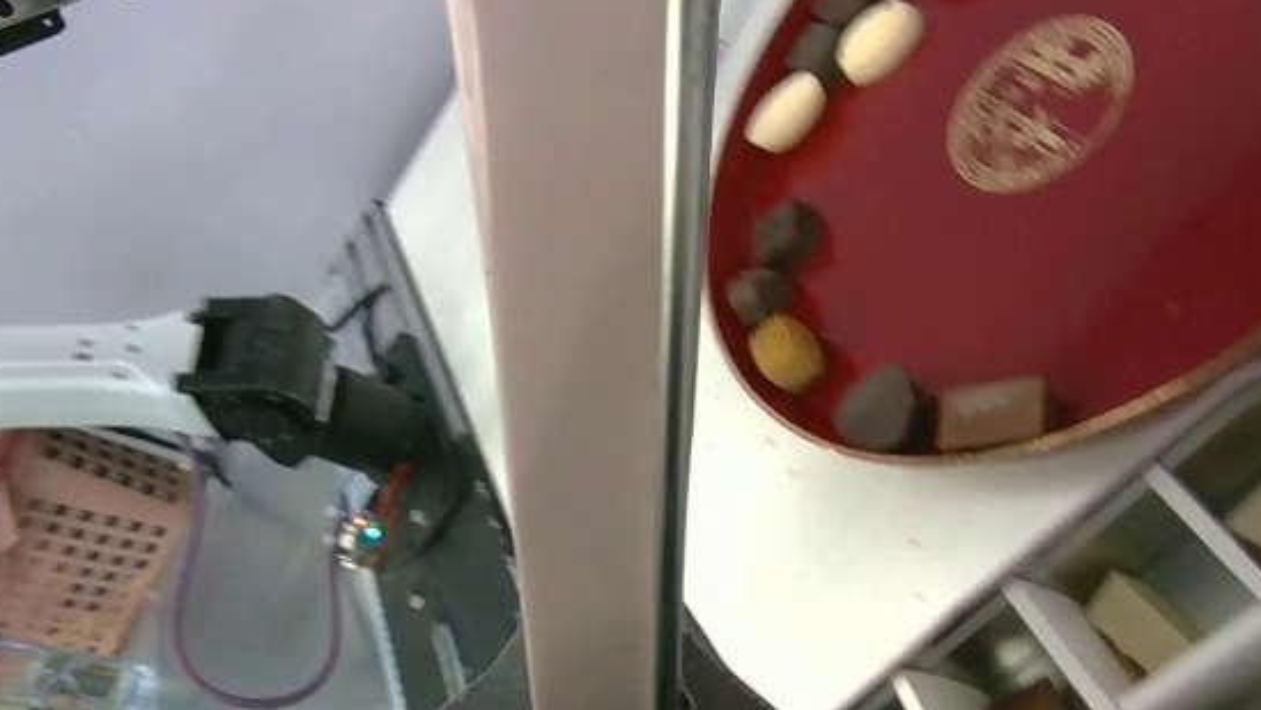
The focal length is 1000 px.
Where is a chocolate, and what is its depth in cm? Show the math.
Pixel: (880, 405)
Edge pixels: (877, 371), (877, 451)
Span in pixels = 451 - 371 = 80 px
Real span ~ 3.1 cm
Depth = focal length * real span / span in pixels = 1000 * 3.1 / 80 = 38.8 cm
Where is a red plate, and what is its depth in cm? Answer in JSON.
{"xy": [1103, 263], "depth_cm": 33.0}
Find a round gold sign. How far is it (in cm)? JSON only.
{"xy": [1043, 99], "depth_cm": 36.9}
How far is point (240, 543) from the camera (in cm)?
87.5
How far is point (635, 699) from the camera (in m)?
0.076
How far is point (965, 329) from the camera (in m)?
0.364
